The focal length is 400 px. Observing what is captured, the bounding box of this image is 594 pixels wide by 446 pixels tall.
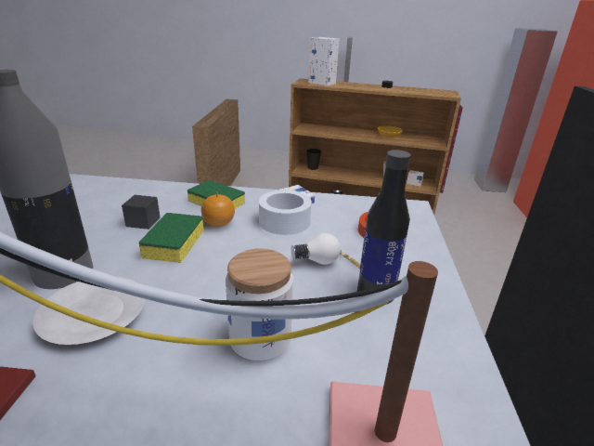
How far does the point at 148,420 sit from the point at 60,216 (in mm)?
320

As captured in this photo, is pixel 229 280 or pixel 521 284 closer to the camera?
pixel 229 280

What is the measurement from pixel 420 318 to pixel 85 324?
0.45 m

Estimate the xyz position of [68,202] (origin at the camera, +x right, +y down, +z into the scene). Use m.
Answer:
(-0.334, -0.031, 0.581)

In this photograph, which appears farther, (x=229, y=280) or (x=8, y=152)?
(x=8, y=152)

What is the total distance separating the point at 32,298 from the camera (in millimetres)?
361

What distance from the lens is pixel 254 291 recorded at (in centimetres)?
44.9

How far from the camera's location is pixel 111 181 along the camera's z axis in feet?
3.19

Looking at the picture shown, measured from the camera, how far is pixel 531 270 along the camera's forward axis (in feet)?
2.97

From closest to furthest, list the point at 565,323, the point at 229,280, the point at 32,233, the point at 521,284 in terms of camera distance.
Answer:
the point at 229,280 < the point at 32,233 < the point at 565,323 < the point at 521,284

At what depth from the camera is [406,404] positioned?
1.446 feet

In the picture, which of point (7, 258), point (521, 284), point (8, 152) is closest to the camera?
point (8, 152)

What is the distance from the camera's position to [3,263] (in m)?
0.67

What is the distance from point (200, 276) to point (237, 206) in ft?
0.82

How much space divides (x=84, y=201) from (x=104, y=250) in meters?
0.23

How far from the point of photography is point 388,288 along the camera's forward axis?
32.0cm

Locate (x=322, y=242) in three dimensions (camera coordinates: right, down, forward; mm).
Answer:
(43, 33, 667)

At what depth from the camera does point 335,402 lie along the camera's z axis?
440 millimetres

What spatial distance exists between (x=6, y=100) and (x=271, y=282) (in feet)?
1.33

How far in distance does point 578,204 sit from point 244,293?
0.67 m

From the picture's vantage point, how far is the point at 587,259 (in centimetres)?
71.6

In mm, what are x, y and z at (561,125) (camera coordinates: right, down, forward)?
(553, -203, 830)

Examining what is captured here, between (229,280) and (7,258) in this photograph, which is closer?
(229,280)
